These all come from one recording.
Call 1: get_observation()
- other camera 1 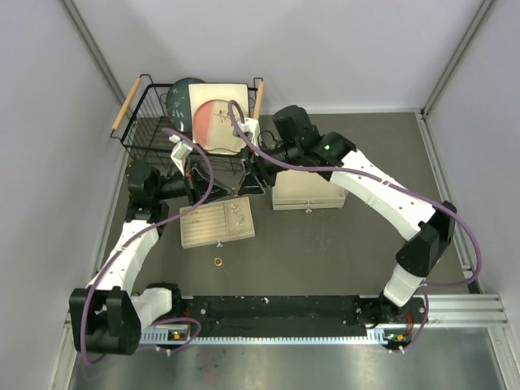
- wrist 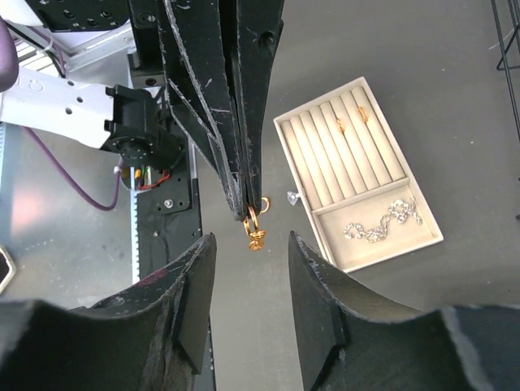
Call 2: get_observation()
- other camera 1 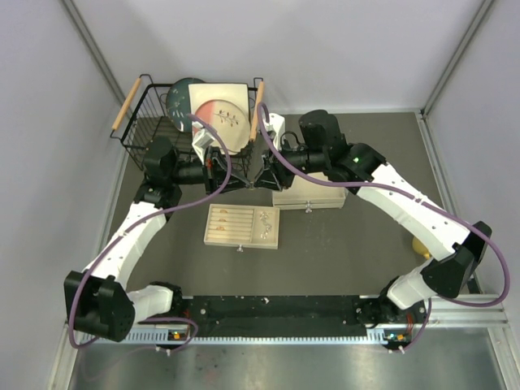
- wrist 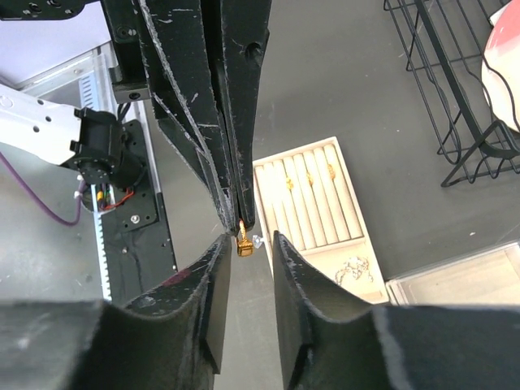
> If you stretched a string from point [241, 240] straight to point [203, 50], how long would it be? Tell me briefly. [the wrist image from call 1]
About 0.358 meters apart.
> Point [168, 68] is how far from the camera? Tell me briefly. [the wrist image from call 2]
Close to 0.118 meters.
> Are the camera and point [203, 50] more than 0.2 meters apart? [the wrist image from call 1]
No
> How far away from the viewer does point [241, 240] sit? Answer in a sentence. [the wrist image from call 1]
I'd say 0.461 meters.
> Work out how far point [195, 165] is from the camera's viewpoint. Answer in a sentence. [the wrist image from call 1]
It's roughly 0.514 meters from the lens.
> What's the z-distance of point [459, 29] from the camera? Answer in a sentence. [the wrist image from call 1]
It's about 0.413 meters away.
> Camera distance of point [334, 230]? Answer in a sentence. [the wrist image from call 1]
It's about 0.412 meters away.
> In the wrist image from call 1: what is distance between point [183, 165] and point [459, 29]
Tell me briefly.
0.430 meters
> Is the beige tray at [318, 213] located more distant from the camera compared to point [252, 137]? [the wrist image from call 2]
Yes
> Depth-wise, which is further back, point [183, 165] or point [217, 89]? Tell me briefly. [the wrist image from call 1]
Point [183, 165], by depth.
